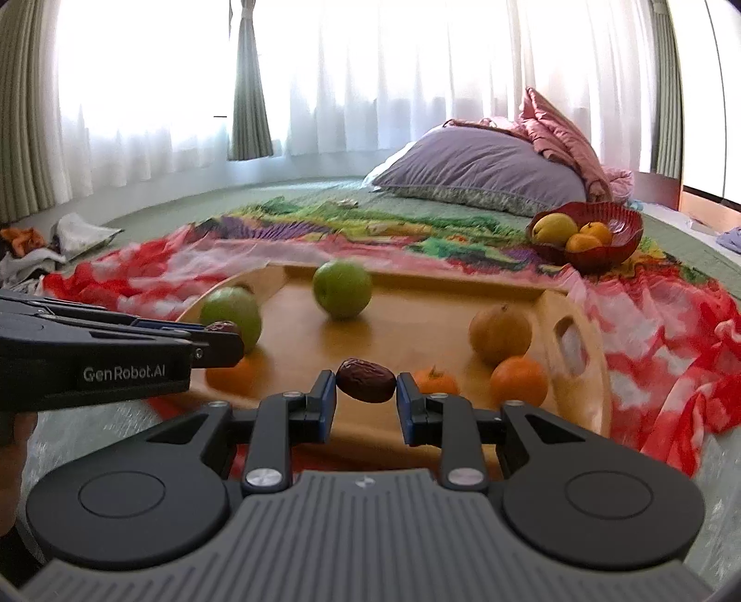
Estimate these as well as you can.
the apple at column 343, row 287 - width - 57 mm
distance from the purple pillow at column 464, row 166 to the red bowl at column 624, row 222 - 552 mm
